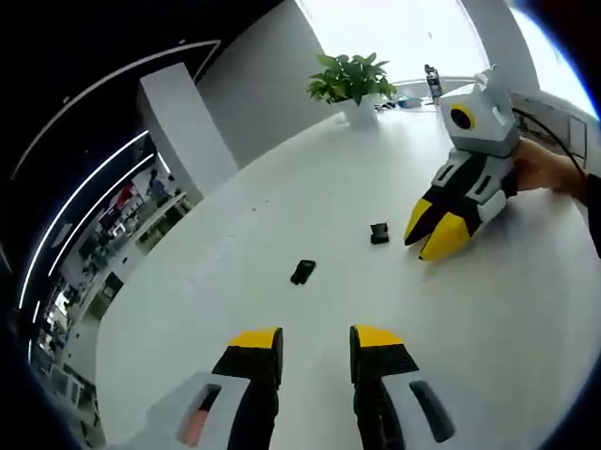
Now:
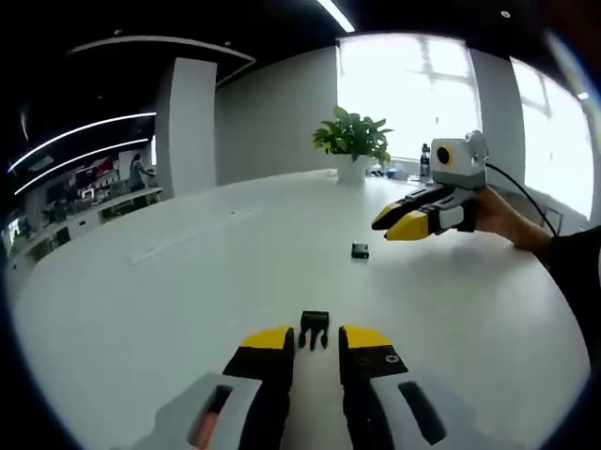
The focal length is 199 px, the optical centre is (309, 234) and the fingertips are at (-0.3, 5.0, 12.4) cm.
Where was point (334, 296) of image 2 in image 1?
[356, 296]
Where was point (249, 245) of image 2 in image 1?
[272, 248]
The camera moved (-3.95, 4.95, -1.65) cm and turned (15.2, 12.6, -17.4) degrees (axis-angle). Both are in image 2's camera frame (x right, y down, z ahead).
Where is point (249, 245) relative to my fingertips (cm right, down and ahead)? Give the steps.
Match in image 1: (272, 248)
Lens distortion: small
With the camera's turn undone = (272, 248) rotated by (-15.2, -12.6, 17.4) degrees = (210, 285)
Shift in y = 285 − 245 = 40 px
Pixels from centre = 285 − 234 = 51 px
Depth = (focal length × move down − pixels from centre × move ahead) / shift = (199 × 4.95 − 51 × (-1.65)) / 40 = (985.05 − (-84.15)) / 40 = 1069.2 / 40 = 26.7 cm
Right of the camera ≈ -8.4 cm
Down from the camera ≈ 1.4 cm
Offset = (right, down, depth) − fingertips = (-8.4, 1.4, 26.7) − (-0.3, 5.0, 12.4) = (-8.1, -3.6, 14.3) cm
Is that point where the fingertips would close? no
